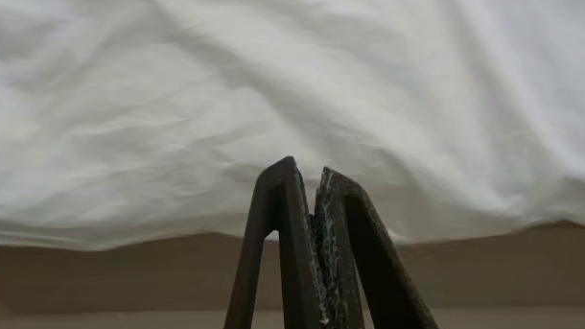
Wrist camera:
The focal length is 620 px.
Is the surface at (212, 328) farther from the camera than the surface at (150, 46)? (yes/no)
yes
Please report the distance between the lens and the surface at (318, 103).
about 42.5 centimeters
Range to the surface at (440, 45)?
about 43.5 centimeters
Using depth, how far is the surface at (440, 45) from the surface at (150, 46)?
about 19.7 centimeters
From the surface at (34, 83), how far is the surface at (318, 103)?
about 19.8 centimeters
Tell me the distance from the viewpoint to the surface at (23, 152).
about 43.3 centimeters
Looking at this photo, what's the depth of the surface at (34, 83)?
about 43.2 centimeters
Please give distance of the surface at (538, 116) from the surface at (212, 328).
about 56.5 centimeters
